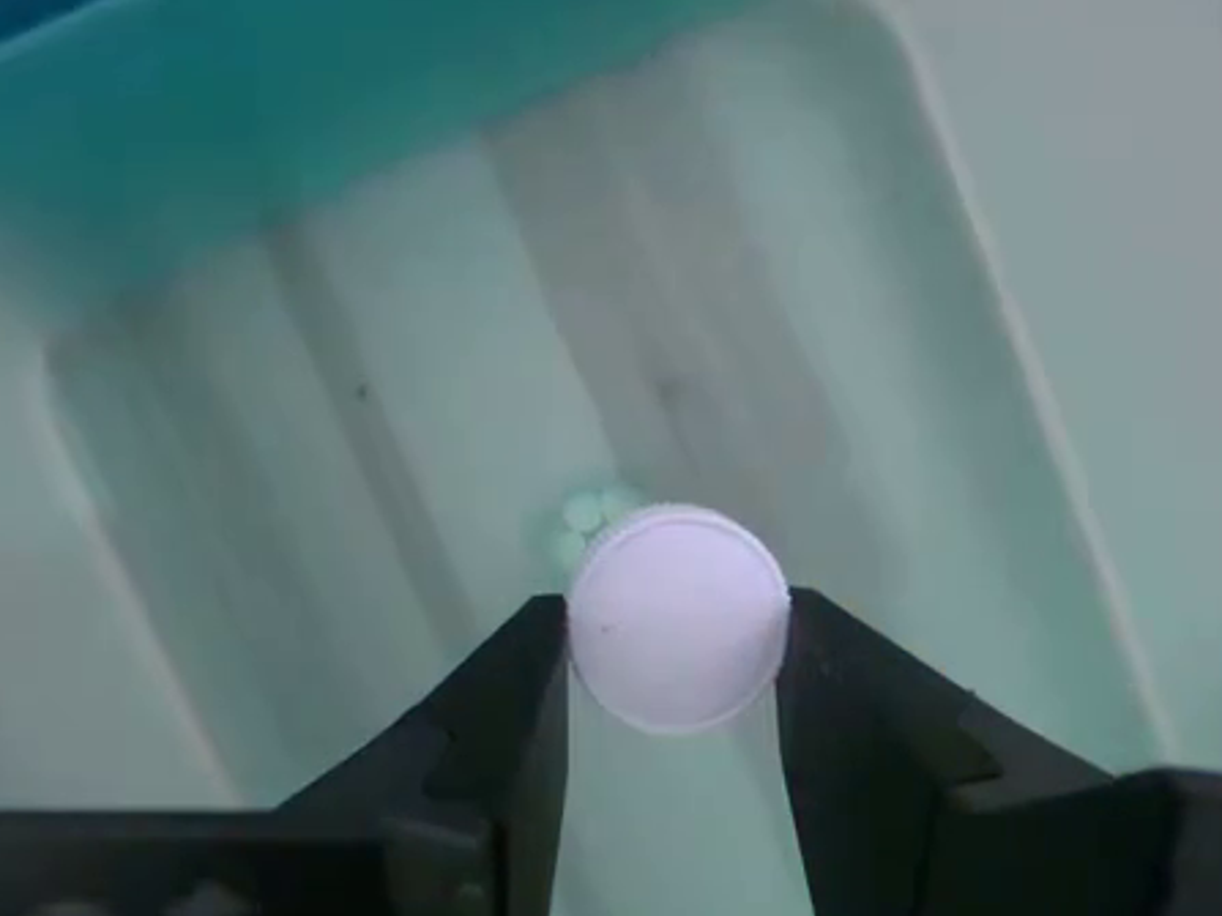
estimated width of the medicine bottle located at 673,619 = 1 inch.
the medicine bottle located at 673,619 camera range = 4 inches.
